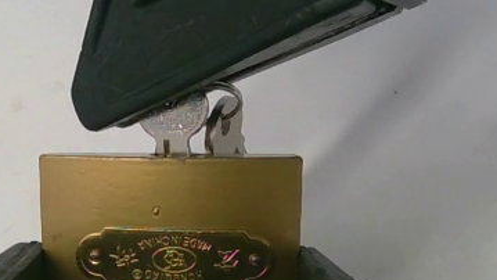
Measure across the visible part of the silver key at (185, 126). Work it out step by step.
Real size ≈ 1.5 cm
Edges: (155, 141), (206, 116)
Size in pixels = sqrt((206 - 155)^2 + (141 - 116)^2) = 57 px
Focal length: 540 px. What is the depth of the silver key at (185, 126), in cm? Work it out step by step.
Distance = focal length * real size / size in pixels = 540 * 1.5 / 57 = 14.2 cm
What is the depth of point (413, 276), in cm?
20.5
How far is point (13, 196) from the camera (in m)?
0.286
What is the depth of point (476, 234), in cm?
20.6
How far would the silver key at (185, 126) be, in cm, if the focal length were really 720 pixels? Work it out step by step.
Distance = focal length * real size / size in pixels = 720 * 1.5 / 57 = 18.9 cm
